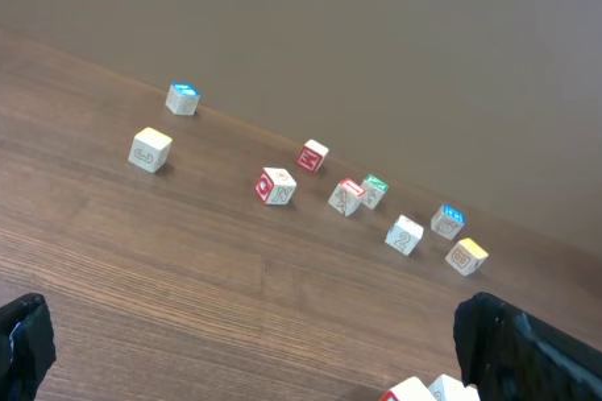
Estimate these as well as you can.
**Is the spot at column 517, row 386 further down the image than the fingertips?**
Yes.

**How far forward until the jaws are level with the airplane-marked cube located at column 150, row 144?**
About 12.5 inches.

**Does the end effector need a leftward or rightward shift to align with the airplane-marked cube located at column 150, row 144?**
Left.

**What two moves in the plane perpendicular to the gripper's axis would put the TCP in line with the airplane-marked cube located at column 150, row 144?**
Left 4.3 inches / down 3.8 inches.

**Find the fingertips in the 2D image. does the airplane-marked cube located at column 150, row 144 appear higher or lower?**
Higher.

